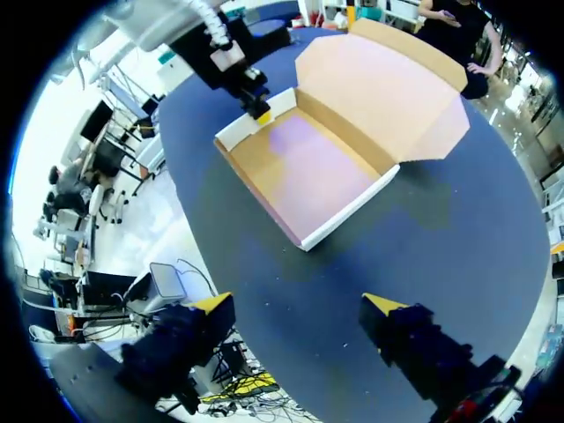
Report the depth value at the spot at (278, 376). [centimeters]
It's 17.6 centimeters away.

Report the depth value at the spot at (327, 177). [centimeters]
It's 22.7 centimeters away.

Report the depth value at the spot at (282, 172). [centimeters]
It's 23.9 centimeters away.

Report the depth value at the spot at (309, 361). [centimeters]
It's 17.6 centimeters away.

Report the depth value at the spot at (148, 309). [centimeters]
It's 70.5 centimeters away.

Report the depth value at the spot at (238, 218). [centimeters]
It's 23.4 centimeters away.

